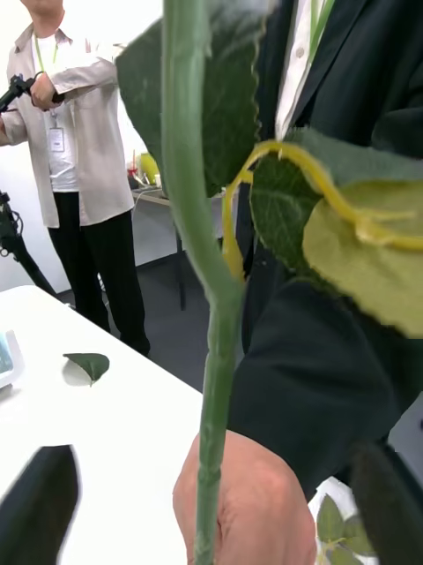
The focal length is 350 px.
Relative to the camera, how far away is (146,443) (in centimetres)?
50.5

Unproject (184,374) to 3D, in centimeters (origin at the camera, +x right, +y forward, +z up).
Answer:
(-11.2, 173.8, -45.6)

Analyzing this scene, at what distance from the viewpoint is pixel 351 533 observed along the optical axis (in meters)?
0.383

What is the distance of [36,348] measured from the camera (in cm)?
72.7

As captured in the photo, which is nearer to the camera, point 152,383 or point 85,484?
point 85,484

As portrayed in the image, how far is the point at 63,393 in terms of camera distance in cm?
60.5

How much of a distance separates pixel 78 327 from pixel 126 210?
711 mm

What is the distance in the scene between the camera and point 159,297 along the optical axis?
2.473 m

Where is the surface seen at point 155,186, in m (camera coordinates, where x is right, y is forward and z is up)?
(-0.385, 2.594, 0.725)

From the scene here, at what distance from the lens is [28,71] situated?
3.942 feet

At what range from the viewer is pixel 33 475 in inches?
3.19

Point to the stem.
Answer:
(212, 353)

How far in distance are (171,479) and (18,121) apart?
1327 mm

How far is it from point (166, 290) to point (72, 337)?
1.797 metres

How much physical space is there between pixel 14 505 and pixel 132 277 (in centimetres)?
147.2

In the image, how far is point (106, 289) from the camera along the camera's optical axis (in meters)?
1.530

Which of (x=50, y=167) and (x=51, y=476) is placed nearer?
(x=51, y=476)

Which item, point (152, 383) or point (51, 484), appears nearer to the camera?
point (51, 484)
